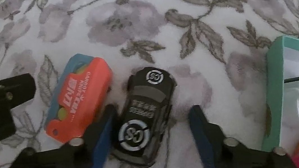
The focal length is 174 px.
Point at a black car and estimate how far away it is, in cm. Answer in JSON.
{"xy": [146, 112], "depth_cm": 10.2}
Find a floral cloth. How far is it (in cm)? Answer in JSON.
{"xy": [148, 0], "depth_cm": 17.0}
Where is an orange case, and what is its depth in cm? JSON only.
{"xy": [81, 98], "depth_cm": 11.2}
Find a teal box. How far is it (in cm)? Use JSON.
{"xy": [275, 90], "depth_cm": 10.4}
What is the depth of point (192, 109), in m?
0.112
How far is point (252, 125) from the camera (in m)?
0.113
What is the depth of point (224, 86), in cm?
12.9
